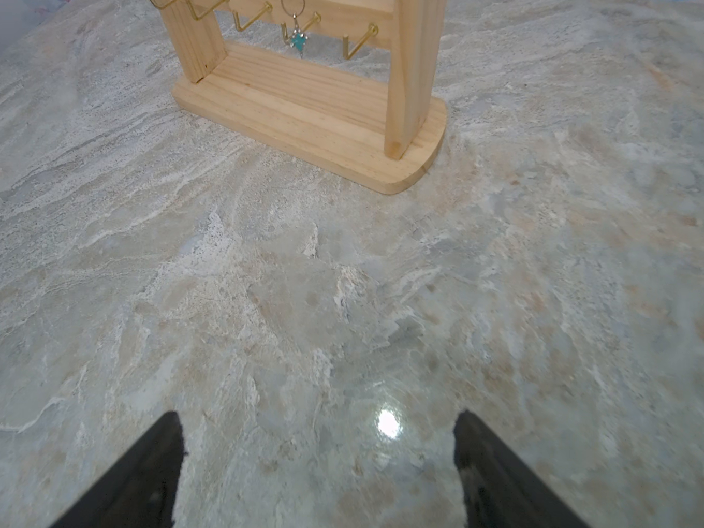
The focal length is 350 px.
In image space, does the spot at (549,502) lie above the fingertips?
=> no
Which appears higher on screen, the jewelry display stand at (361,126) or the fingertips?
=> the jewelry display stand at (361,126)
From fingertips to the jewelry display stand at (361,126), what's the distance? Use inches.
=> about 9 inches
